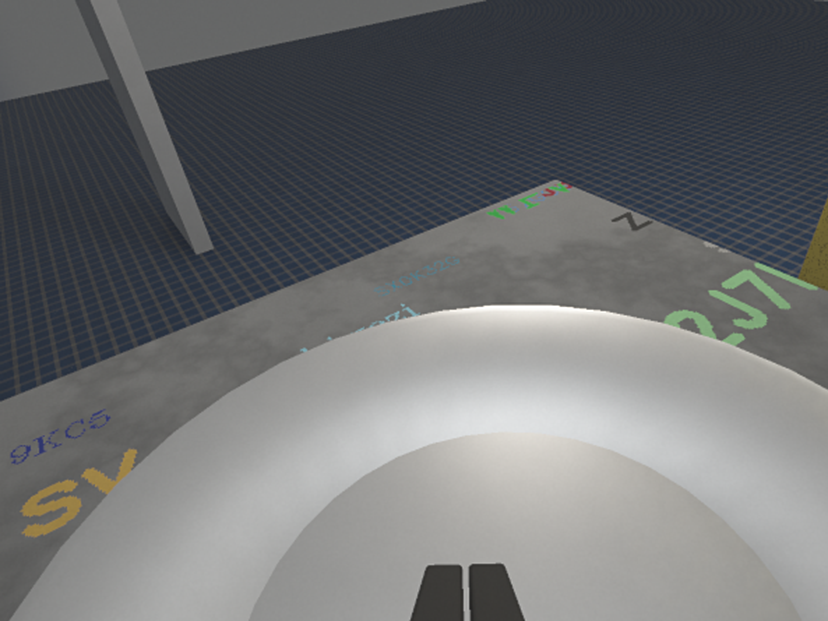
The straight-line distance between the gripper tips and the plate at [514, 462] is 4.4 cm.
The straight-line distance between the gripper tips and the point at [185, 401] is 11.3 cm.
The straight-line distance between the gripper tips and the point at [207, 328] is 14.3 cm.
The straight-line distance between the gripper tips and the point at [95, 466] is 11.3 cm.
